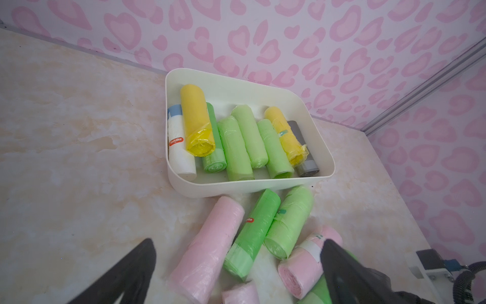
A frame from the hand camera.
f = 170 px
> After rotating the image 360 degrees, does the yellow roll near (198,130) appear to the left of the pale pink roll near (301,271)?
yes
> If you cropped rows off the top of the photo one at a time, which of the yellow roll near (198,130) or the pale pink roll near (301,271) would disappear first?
the yellow roll
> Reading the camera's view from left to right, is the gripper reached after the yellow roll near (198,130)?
yes
